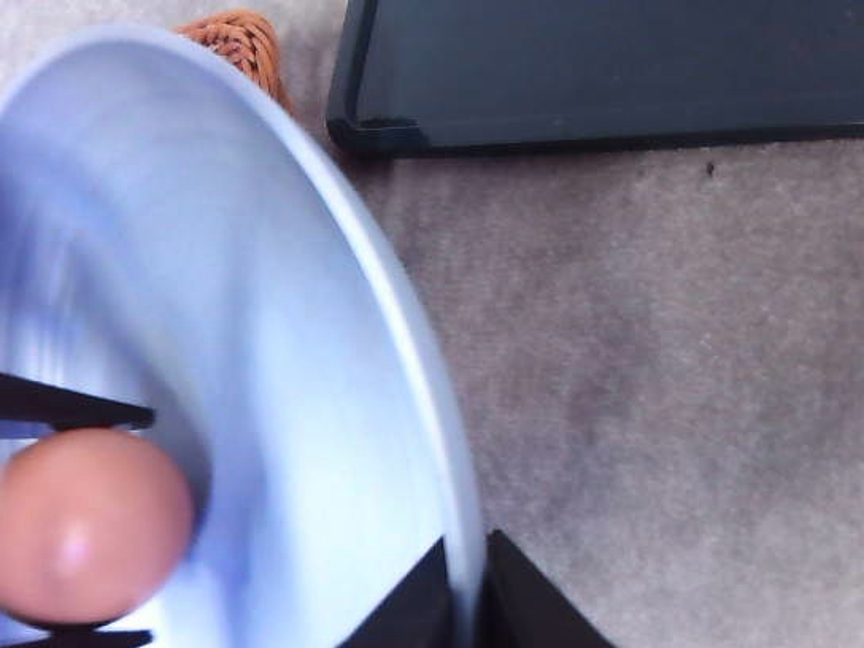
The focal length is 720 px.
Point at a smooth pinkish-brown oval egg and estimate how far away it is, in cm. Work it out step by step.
Pixel: (81, 528)
Edge pixels: (75, 431), (88, 623)
Apparent size = √((88 − 75)² + (623 − 431)²) = 192 px
True size ≈ 4.5 cm
Distance = focal length × true size ÷ apparent size = 720 × 4.5 ÷ 192 = 16.9 cm
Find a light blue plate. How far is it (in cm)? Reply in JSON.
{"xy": [162, 250], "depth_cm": 17.4}
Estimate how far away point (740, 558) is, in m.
0.20
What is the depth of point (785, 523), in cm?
20.0
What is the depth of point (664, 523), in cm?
21.9
